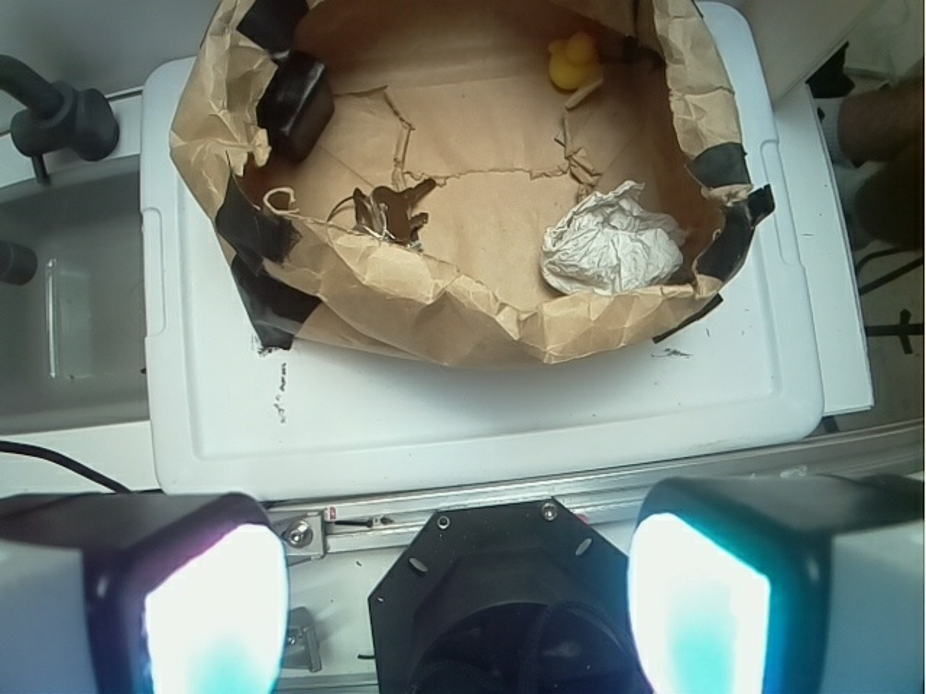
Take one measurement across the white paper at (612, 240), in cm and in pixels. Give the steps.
Real size ~ 8.3 cm
Opposite edges: (539, 260), (677, 223)
Size in the image = sqrt((677 - 539)**2 + (260 - 223)**2) = 143 px
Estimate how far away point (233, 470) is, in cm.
29.1
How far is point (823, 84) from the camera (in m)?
0.290
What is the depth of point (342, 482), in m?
0.289
